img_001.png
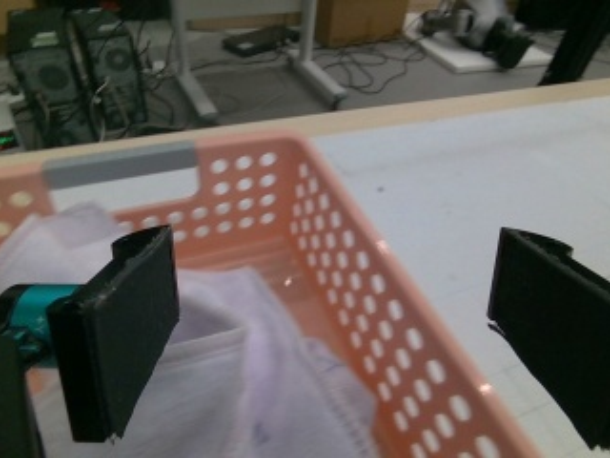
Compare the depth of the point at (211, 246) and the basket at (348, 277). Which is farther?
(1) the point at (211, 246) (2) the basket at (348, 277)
(1) the point at (211, 246)
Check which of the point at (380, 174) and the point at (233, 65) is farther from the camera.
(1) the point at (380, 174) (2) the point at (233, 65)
(2) the point at (233, 65)
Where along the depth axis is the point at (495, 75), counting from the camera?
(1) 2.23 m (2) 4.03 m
(1) 2.23 m
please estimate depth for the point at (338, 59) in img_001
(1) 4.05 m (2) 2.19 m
(2) 2.19 m
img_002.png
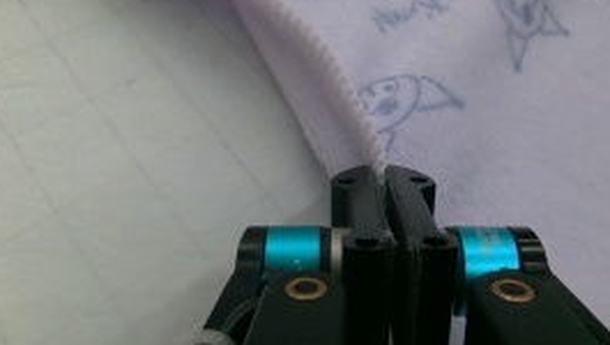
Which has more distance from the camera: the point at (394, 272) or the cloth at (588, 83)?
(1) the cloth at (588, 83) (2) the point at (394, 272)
(1) the cloth at (588, 83)
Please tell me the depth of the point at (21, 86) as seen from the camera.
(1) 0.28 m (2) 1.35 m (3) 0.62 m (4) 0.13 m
(4) 0.13 m
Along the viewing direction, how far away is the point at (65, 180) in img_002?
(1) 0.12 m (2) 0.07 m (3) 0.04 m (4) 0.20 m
(1) 0.12 m
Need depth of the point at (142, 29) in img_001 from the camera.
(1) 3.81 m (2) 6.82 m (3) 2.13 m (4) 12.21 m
(3) 2.13 m
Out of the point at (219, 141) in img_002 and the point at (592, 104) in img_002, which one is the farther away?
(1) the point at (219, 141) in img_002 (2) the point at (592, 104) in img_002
(2) the point at (592, 104) in img_002
